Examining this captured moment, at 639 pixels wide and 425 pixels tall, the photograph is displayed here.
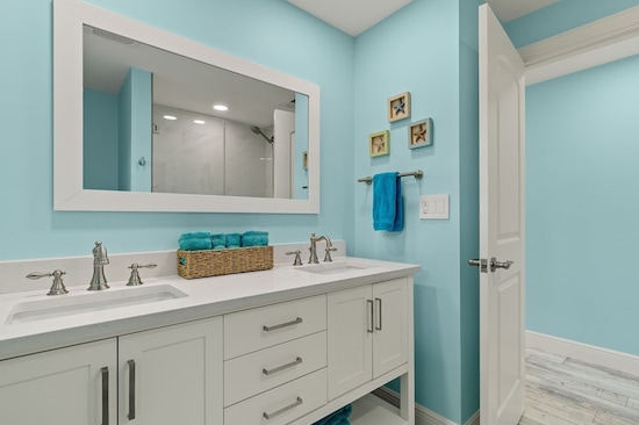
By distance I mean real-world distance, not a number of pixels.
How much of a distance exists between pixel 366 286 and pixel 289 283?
37 cm

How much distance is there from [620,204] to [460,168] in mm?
1734

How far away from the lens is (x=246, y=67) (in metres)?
1.70

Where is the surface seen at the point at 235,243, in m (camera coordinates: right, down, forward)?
(-0.39, 0.15, 1.55)

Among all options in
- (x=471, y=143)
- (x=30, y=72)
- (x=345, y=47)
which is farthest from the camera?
(x=345, y=47)

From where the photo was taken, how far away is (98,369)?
81 cm

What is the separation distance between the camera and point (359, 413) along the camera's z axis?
1637 mm

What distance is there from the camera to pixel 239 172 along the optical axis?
5.52 ft

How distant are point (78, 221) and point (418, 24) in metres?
1.90

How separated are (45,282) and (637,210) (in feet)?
11.4

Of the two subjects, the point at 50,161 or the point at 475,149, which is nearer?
the point at 50,161

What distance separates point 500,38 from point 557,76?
1.66 m

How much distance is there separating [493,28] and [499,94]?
285 mm

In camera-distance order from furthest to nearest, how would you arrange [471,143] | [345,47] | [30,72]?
[345,47]
[471,143]
[30,72]

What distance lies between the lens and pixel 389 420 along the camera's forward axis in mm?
1560

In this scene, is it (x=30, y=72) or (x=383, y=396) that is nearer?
(x=30, y=72)

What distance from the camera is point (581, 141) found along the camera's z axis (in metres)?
2.53

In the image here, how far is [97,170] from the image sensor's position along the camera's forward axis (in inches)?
51.3

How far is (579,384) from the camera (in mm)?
2087

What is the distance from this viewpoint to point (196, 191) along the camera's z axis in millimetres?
1548

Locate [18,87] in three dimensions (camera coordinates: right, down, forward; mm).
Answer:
(-1026, -425, 1161)

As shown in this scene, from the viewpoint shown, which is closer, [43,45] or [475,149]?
[43,45]

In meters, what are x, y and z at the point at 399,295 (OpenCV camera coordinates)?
(0.39, 0.40, 1.53)
